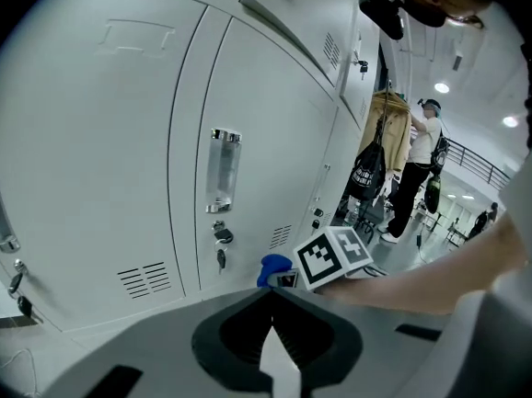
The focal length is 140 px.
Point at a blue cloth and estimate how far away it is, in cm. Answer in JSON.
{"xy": [272, 264], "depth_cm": 26.9}
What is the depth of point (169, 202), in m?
0.136
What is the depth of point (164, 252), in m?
0.154
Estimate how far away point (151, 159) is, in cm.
10.4
